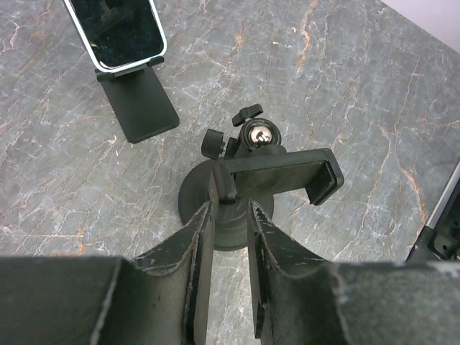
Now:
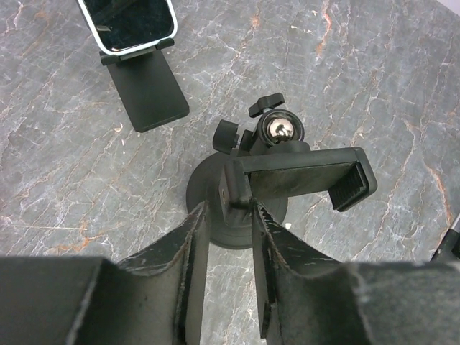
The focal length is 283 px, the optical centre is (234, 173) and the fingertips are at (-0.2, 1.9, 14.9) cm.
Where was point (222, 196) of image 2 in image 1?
[212, 195]
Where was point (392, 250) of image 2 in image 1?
[372, 247]
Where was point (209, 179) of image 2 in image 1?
[199, 185]
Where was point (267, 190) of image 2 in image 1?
[250, 188]
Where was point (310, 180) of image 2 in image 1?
[288, 178]
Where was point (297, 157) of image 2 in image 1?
[274, 158]
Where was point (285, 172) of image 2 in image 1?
[265, 172]
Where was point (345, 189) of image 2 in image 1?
[318, 185]
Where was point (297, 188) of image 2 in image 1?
[277, 186]
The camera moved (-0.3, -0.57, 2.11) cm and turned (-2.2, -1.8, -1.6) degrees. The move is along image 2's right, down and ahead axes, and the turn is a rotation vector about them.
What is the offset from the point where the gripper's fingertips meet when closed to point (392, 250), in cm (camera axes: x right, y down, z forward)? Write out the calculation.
In image 1: (372, 247)
Lens distortion: small
Corrected for the turn = (372, 247) rotated by (2.2, 1.8, 1.6) degrees = (380, 241)
Disparity in x = 380 - 392 = -12 px
Pixels from centre = 380 - 234 = 146 px
Depth = (focal length × move right - pixels from centre × move ahead) / disparity = (283 × (-0.3) - 146 × 2.11) / (-12) = (-84.9 - 308.06) / (-12) = -392.96 / (-12) = 32.7 cm
Right of the camera ≈ 18.4 cm
Down from the camera ≈ 9.0 cm
From the fingertips = (right, down, depth) - fingertips = (18.4, 9.0, 32.7) - (-0.2, 1.9, 14.9) = (18.6, 7.1, 17.8) cm
Would the fingertips close on that exact spot? no
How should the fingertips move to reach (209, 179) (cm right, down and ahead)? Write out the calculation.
In image 1: (199, 185)
Lens distortion: small
Corrected for the turn = (199, 185) rotated by (2.2, 1.8, 1.6) degrees = (208, 173)
Disparity in y = 173 - 179 = -6 px, too small to triangulate
Estimated depth ≈ 30.8 cm
Right of the camera = (x - centre x) × depth / focal length = (209 - 234) × 30.8 / 283 = -2.7 cm
Down from the camera = (y - centre y) × depth / focal length = (179 - 173) × 30.8 / 283 = 0.7 cm
From the fingertips = (right, down, depth) - fingertips = (-2.7, 0.7, 30.8) - (-0.2, 1.9, 14.9) = (-2.5, -1.2, 15.9) cm
Would the fingertips close on that exact spot? no
